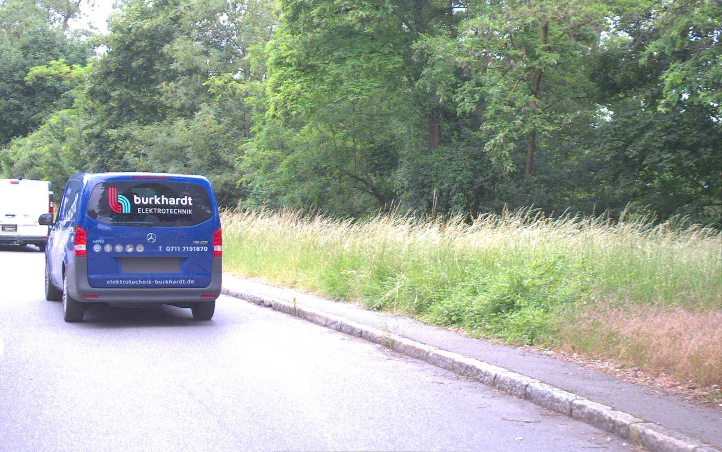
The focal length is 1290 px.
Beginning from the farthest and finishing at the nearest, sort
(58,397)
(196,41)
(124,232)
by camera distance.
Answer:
1. (196,41)
2. (124,232)
3. (58,397)

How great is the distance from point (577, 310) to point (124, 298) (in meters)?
5.22

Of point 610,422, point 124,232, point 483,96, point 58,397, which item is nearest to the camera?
point 610,422

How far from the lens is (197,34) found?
46.0 metres

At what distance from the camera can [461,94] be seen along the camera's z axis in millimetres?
31935

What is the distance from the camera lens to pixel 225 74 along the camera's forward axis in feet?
146

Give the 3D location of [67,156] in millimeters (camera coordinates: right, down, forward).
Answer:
(-12956, -2869, 57288)

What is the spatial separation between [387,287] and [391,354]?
4522mm

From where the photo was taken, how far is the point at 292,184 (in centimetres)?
3791

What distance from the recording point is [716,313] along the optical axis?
10.8 meters

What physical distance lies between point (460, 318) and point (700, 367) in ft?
16.8

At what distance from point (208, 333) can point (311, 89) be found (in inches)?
638

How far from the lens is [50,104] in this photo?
75.7 m

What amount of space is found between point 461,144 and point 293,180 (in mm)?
7037

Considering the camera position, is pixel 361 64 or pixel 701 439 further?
pixel 361 64

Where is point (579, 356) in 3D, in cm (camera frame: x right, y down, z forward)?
(213, 129, 1244)

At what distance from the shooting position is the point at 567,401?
30.8 feet

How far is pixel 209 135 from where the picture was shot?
140ft

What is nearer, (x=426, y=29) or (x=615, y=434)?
(x=615, y=434)

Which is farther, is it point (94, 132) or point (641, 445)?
point (94, 132)

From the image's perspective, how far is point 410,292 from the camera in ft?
54.5

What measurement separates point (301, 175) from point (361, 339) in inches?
860

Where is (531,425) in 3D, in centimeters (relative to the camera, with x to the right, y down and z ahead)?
(123, 145, 919)
